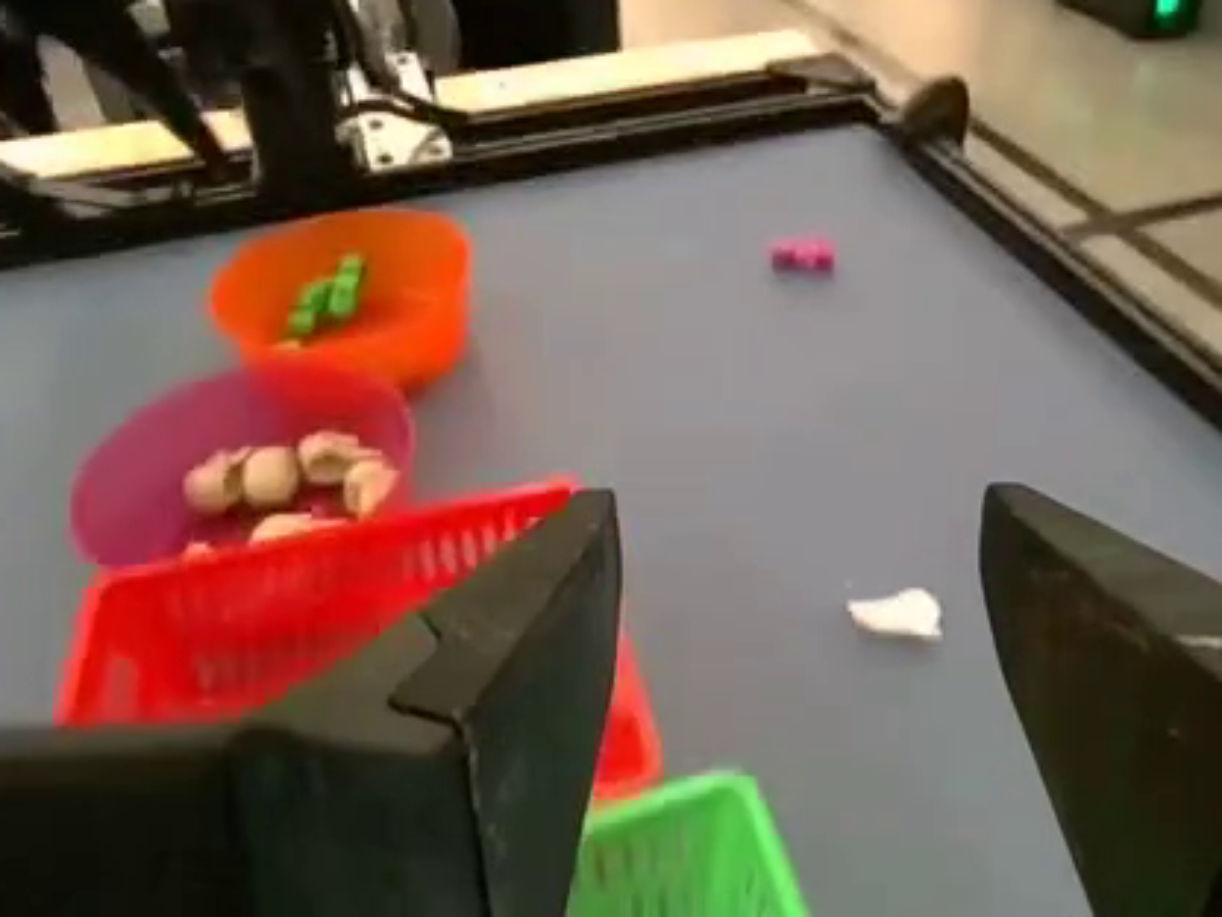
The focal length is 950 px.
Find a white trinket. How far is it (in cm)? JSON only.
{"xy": [894, 612], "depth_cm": 33.8}
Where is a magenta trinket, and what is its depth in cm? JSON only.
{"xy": [800, 257], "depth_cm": 51.9}
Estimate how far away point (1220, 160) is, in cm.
240.6
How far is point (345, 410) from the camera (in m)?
0.395
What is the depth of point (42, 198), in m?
0.522
